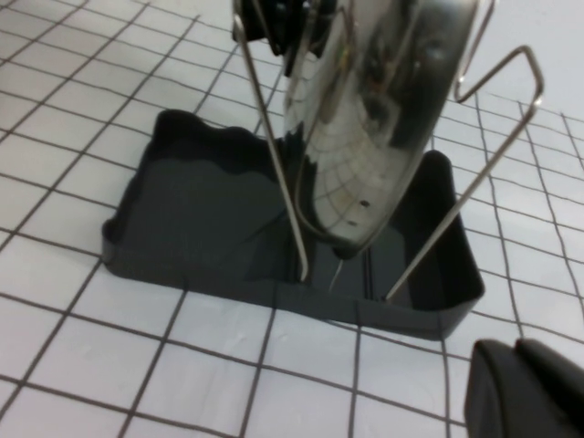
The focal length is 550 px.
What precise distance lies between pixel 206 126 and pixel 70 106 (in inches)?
3.90

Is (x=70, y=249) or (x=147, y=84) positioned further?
(x=147, y=84)

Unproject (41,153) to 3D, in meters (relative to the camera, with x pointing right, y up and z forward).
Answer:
(-0.157, 0.049, 0.352)

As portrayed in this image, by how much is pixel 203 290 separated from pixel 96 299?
5.4 centimetres

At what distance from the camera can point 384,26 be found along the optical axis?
16.9cm

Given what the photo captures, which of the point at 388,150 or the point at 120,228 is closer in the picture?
the point at 388,150

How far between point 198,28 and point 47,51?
0.478 ft

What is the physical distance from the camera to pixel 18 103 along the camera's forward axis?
1.258 ft

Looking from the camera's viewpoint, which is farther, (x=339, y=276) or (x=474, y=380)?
(x=339, y=276)

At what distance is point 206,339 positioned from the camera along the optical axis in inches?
10.94

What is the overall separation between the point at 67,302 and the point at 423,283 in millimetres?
208

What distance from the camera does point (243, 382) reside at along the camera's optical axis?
26.6 centimetres

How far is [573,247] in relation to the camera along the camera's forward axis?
42.0 centimetres

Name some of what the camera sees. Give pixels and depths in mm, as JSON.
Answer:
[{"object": "lid", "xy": [374, 119], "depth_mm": 187}]

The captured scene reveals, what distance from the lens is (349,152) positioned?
7.94 inches

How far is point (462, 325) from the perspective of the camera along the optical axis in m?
0.331

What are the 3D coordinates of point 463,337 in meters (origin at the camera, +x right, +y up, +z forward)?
(0.100, -0.062, 0.324)

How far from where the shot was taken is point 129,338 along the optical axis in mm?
269
